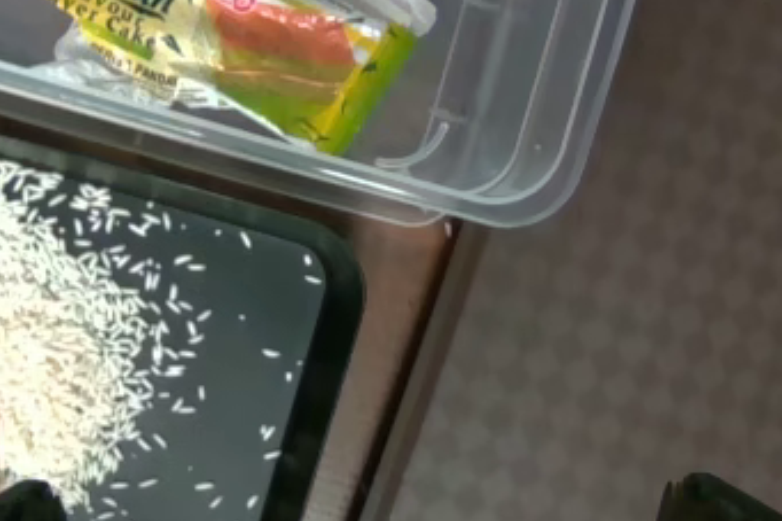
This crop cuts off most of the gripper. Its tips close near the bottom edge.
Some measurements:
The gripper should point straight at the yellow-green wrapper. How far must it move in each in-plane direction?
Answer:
Left: 55 mm; up: 35 mm
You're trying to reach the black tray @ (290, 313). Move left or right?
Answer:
Left
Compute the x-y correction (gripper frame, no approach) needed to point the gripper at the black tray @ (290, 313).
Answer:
Left: 26 mm; down: 76 mm
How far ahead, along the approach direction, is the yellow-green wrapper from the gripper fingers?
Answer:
186 mm
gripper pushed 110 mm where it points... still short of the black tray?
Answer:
Yes
